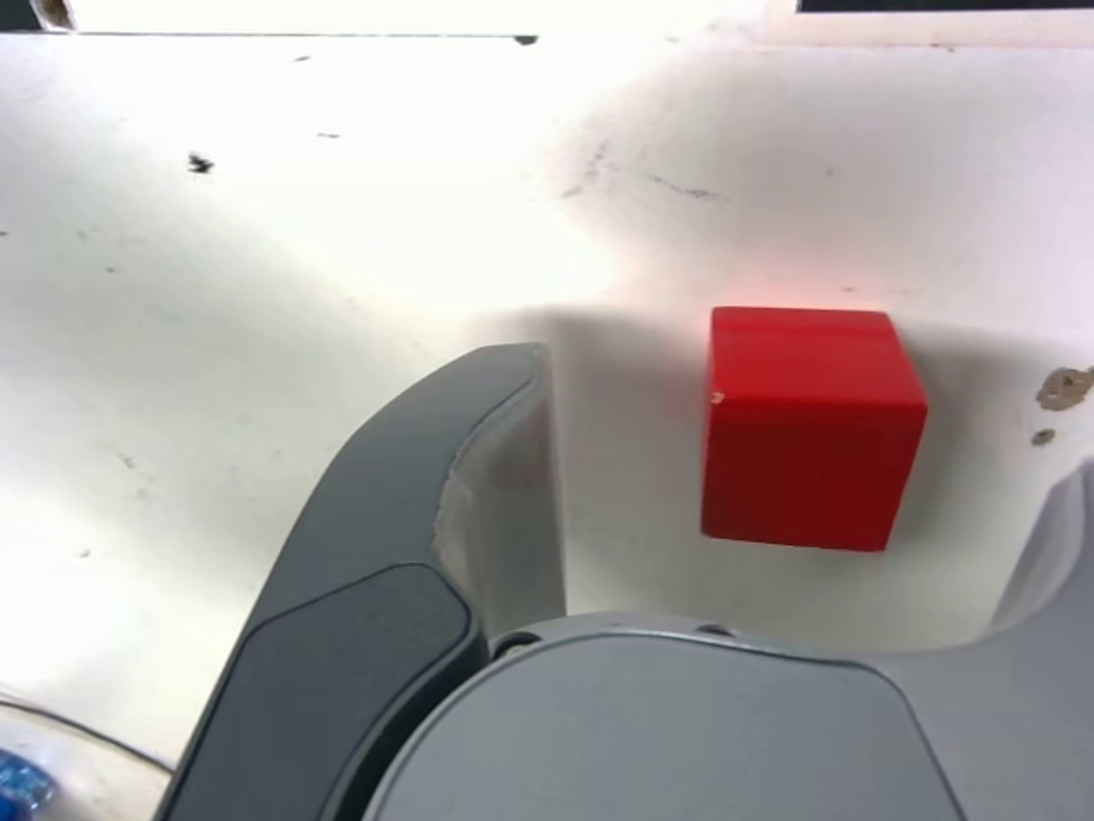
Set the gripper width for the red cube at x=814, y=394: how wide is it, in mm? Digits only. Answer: 39
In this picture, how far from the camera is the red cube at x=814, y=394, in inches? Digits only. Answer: 5.0
